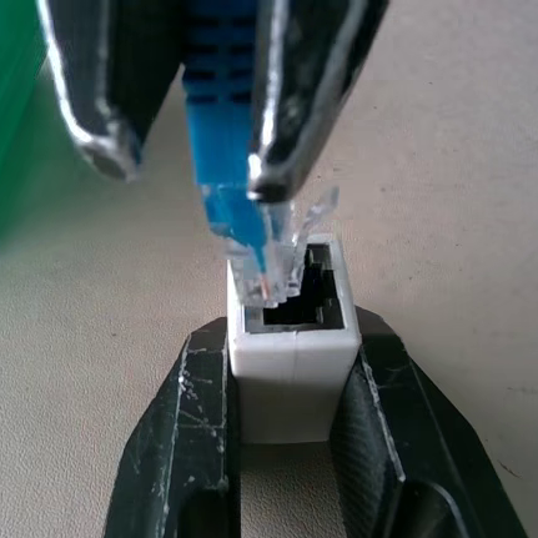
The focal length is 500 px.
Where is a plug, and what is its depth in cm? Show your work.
Pixel: (292, 350)
Edge pixels: (228, 351), (359, 332)
Span in the image = √((359 - 228)² + (351 - 332)²) = 132 px
Actual span ≈ 1.8 cm
Distance = focal length · actual span / span in the image = 500 · 1.8 / 132 = 6.8 cm
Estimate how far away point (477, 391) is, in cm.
9.0
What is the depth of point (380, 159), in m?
0.129
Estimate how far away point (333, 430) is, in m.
0.081
